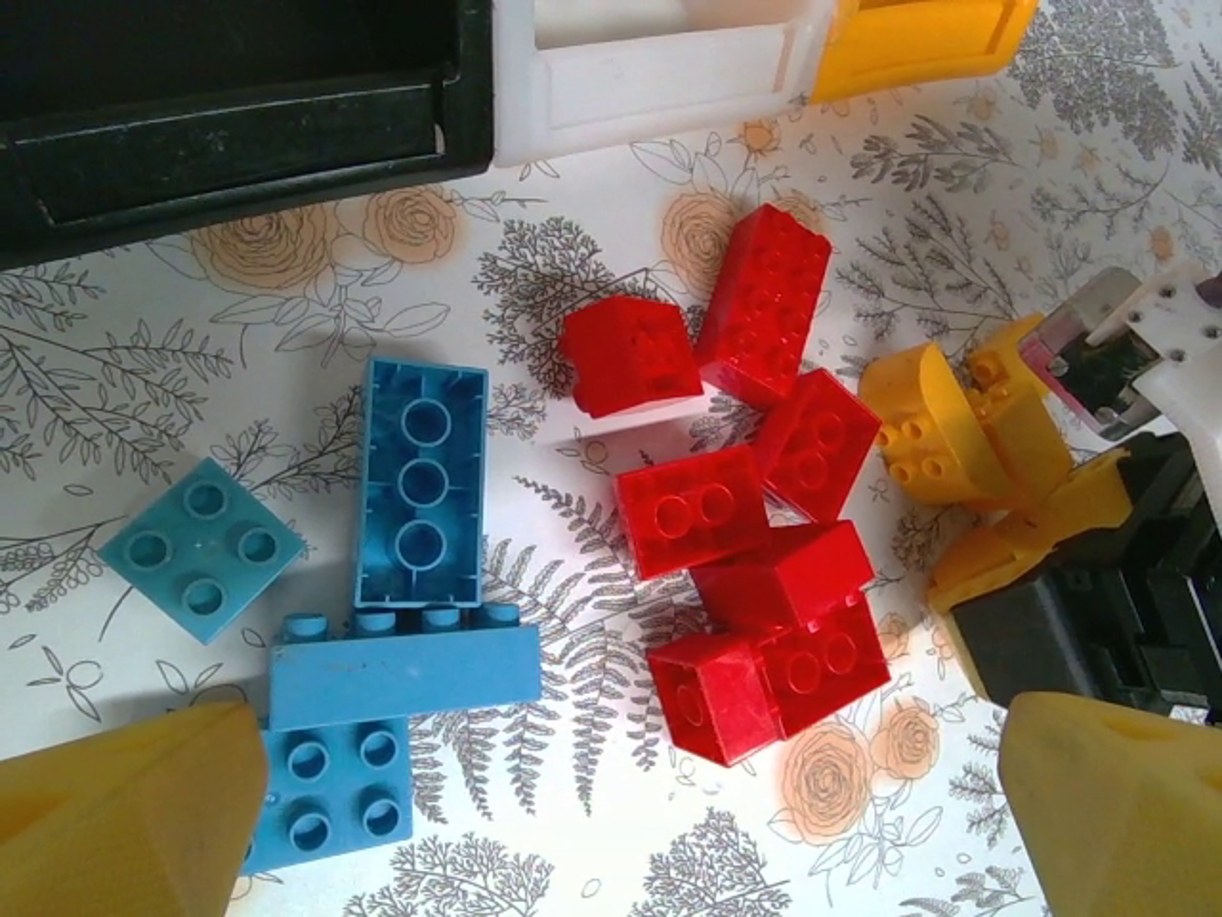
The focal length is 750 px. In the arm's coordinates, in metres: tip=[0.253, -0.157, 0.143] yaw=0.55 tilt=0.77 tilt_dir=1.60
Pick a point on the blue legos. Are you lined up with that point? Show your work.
Blue legos: pixel (421, 478)
Going straight down, the gripper lands at: (455, 673)
Error right in the picture ≈ -0.008 m
Error up in the picture ≈ 0.050 m
Picture right, in the arm's axes = (cos(yaw), sin(yaw)) = (cos(0.55), sin(0.55)) = (0.853, 0.523)
Picture up, in the arm's axes = (-sin(yaw), cos(yaw)) = (-0.523, 0.853)
Move = error right × picture right + error up × picture up = -0.008 × (0.853, 0.523) + 0.050 × (-0.523, 0.853) = (-0.033, 0.038) m
Goal = tip + move = (0.253, -0.157) + (-0.033, 0.038) = (0.220, -0.119) m
Distance to move = √((-0.033)² + 0.038²) = 0.050 m
Lined up (within 0.02 m)? 0.050 ≥ 0.02, so no
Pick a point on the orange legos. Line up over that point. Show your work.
Orange legos: pixel (936, 430)
Going straight down, the gripper lands at: (455, 673)
Error right in the picture ≈ 0.168 m
Error up in the picture ≈ 0.075 m
Picture right, in the arm's axes = (cos(yaw), sin(yaw)) = (cos(0.55), sin(0.55)) = (0.853, 0.523)
Picture up, in the arm's axes = (-sin(yaw), cos(yaw)) = (-0.523, 0.853)
Move = error right × picture right + error up × picture up = 0.168 × (0.853, 0.523) + 0.075 × (-0.523, 0.853) = (0.104, 0.152) m
Goal = tip + move = (0.253, -0.157) + (0.104, 0.152) = (0.357, -0.005) m
Distance to move = √(0.104² + 0.152²) = 0.184 m
Lined up to begin with (within 0.02 m)? 0.184 ≥ 0.02, so no
